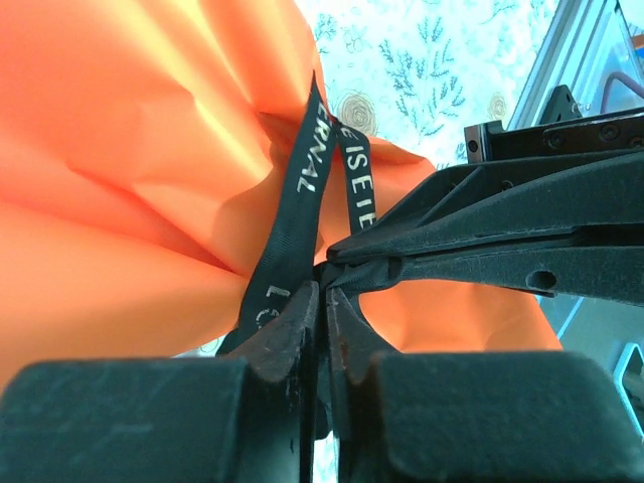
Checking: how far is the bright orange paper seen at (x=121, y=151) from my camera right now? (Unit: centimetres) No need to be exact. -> 15 cm.
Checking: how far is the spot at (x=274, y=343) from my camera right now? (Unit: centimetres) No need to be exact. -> 9 cm.
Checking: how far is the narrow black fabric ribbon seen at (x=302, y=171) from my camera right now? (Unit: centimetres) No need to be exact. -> 17 cm.
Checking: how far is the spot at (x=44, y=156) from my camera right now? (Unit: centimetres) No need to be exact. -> 15 cm.
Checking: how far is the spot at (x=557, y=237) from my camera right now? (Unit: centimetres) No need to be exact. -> 14 cm.
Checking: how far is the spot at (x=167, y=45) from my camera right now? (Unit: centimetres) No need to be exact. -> 15 cm.
